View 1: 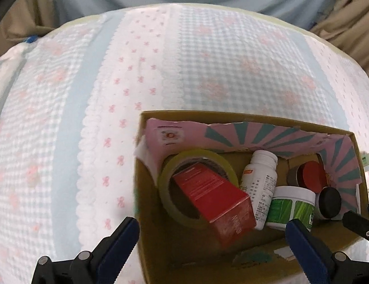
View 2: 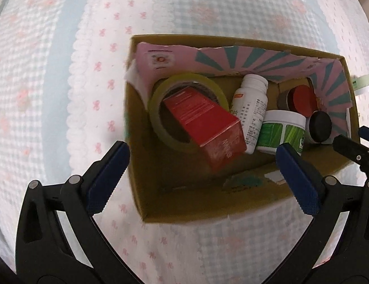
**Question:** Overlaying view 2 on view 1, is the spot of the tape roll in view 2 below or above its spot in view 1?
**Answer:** Above

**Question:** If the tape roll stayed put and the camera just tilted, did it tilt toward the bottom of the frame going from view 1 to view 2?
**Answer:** Yes

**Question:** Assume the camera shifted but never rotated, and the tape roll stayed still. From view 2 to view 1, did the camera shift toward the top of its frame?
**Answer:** Yes

